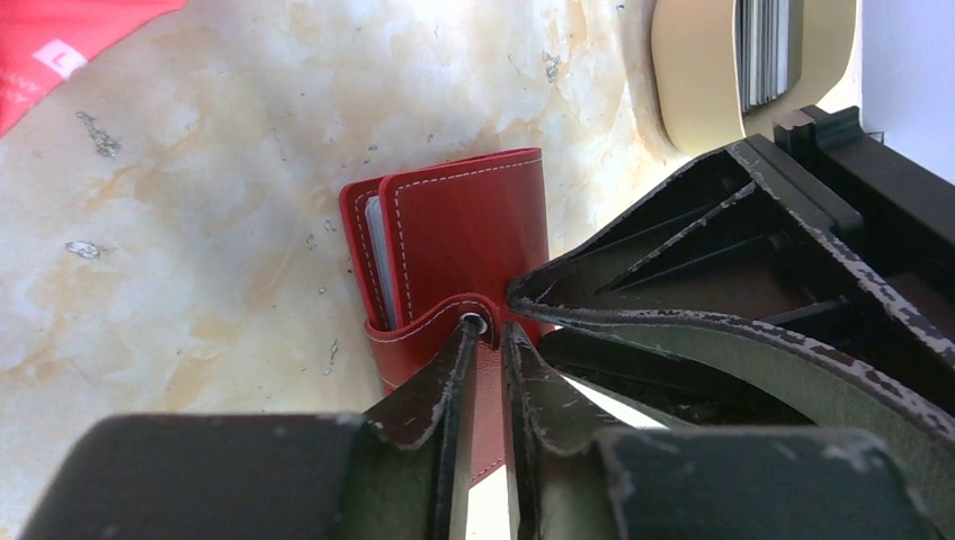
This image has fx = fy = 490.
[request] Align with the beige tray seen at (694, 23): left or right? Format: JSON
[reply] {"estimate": "right"}
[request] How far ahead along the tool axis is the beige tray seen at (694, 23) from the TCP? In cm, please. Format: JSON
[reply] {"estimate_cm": 14.5}
